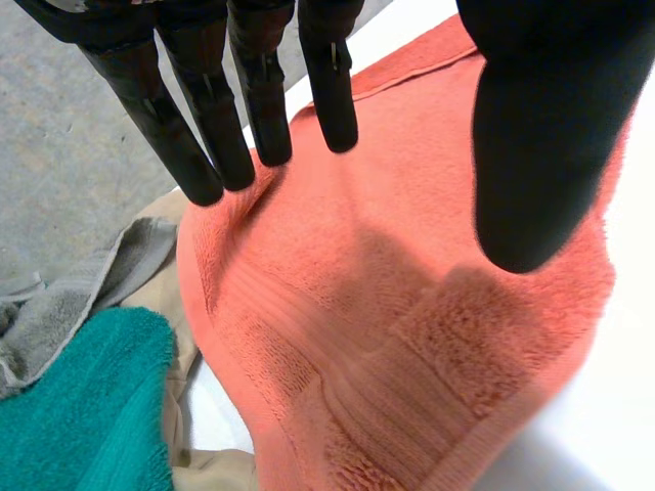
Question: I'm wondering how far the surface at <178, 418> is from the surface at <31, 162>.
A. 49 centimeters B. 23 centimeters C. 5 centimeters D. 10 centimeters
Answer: A

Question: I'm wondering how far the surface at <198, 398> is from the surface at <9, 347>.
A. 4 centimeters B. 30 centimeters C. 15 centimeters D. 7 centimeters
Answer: C

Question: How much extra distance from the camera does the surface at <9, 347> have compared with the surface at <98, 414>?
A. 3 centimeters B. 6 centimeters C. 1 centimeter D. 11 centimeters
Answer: B

